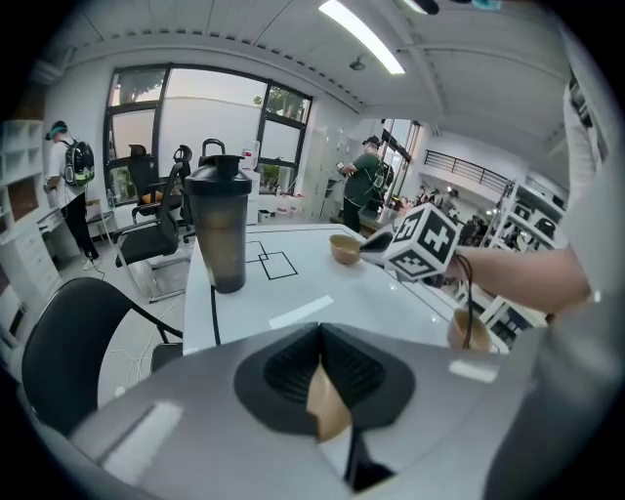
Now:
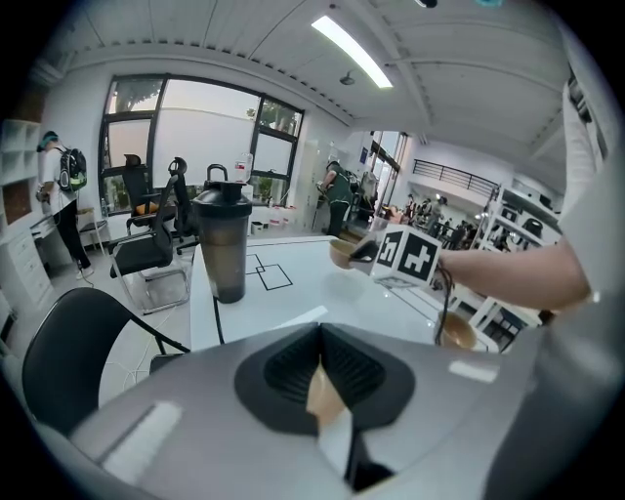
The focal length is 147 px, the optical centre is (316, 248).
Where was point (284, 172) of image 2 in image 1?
[292, 160]
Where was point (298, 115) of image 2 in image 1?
[306, 102]
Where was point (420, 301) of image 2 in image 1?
[430, 295]
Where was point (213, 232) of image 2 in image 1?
[207, 214]
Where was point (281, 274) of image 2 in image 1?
[286, 263]
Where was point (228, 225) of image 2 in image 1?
[224, 205]
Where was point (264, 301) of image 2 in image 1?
[266, 290]
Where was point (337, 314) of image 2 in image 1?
[342, 307]
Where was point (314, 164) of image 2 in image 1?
[323, 152]
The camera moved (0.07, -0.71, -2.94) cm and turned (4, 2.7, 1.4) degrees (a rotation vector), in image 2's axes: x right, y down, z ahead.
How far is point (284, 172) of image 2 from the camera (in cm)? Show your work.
Same point in image 1: (292, 160)
Lens distortion: too large to triangulate
Depth ≈ 294.1 cm
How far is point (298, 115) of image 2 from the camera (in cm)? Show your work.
Same point in image 1: (306, 102)
Lens distortion: too large to triangulate
Depth ≈ 249.0 cm
